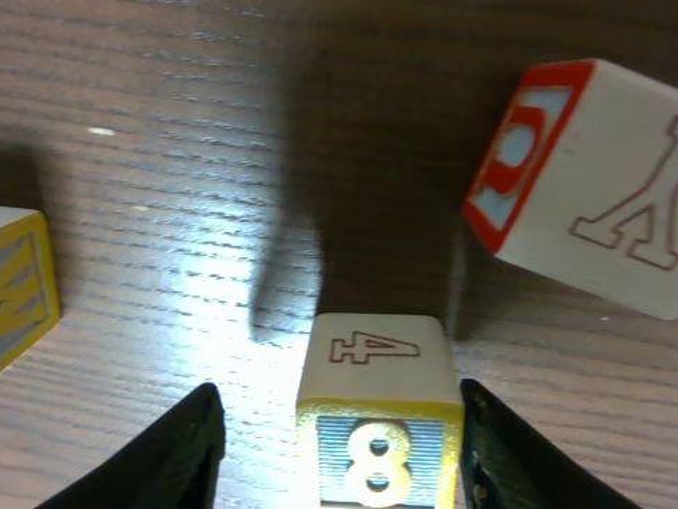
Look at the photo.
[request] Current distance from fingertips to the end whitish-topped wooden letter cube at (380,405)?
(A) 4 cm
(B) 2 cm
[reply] B
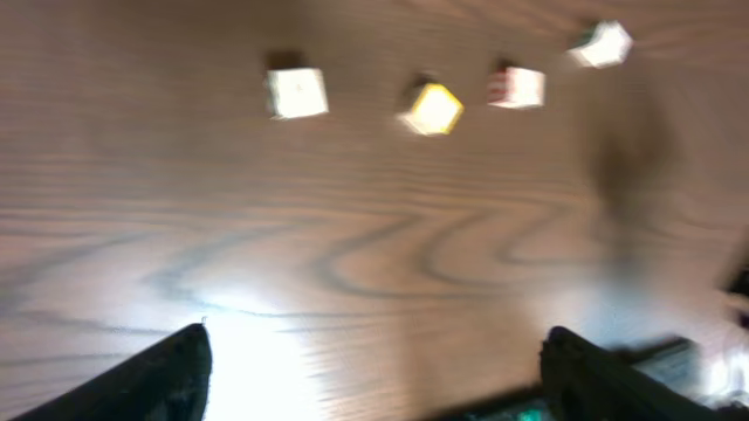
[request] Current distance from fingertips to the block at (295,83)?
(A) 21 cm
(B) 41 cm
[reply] A
